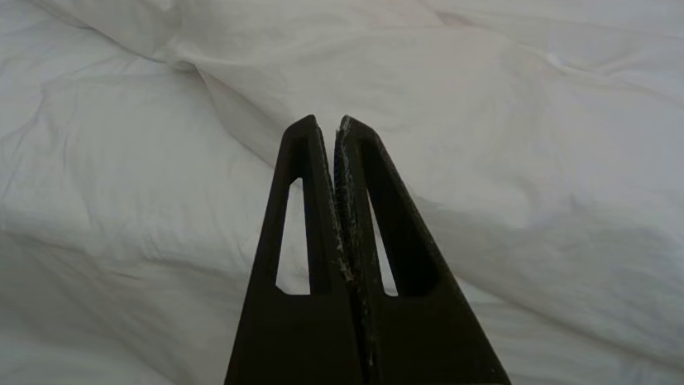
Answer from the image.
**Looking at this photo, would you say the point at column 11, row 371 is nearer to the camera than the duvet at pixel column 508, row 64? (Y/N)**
N

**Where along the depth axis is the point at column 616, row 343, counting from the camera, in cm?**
41.3 centimetres

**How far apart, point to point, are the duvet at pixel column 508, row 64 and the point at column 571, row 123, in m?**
0.072 metres

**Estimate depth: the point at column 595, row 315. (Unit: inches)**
15.7 inches

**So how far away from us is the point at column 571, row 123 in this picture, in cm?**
40.9 centimetres

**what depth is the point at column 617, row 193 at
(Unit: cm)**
38.0 centimetres

